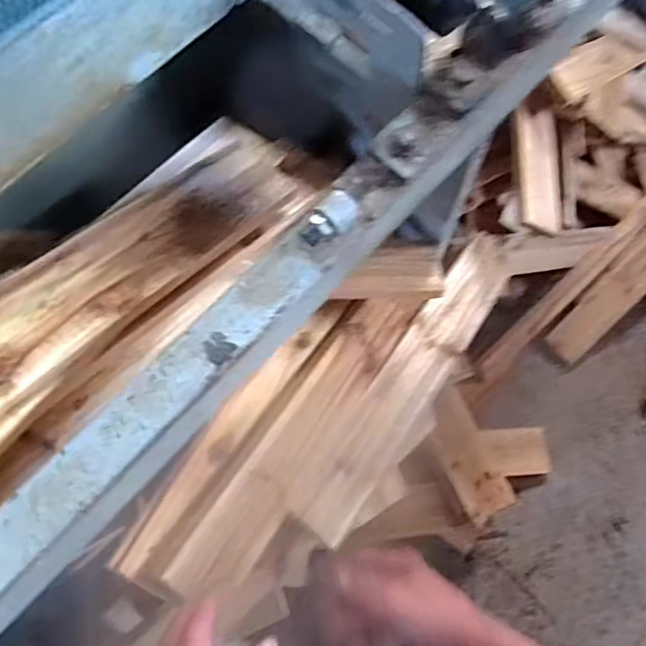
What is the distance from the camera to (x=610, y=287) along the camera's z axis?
1102 mm

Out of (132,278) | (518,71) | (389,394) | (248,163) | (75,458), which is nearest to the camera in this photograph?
(75,458)

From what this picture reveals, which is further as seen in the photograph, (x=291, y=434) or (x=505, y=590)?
(x=505, y=590)

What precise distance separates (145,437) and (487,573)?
830 mm

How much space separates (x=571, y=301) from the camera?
1108 mm

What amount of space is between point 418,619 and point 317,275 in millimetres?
255

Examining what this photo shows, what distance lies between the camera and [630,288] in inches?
43.15

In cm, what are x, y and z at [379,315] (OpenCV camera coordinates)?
(7.5, -1.2, 76.3)

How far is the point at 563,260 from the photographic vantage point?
3.555 feet

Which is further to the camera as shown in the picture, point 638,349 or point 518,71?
point 638,349

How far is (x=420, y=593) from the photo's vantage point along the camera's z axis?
44.4 cm

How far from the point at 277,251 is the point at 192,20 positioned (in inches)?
7.09

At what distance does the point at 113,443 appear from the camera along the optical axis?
0.388 metres

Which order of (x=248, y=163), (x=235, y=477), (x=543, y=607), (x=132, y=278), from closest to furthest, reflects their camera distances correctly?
(x=132, y=278) < (x=248, y=163) < (x=235, y=477) < (x=543, y=607)

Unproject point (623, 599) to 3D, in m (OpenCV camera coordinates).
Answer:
(0.524, 0.481, 1.016)

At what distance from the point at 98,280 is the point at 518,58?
36.1 centimetres

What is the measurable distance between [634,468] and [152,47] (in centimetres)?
107.5

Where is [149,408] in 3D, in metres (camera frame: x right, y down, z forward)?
(-0.107, 0.052, 0.392)

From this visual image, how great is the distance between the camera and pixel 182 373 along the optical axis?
0.393 m

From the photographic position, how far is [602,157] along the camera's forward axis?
1.109m

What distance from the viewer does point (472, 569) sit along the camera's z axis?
102.6 cm

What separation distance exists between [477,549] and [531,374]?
32.7 cm

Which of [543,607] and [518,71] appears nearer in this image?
[518,71]
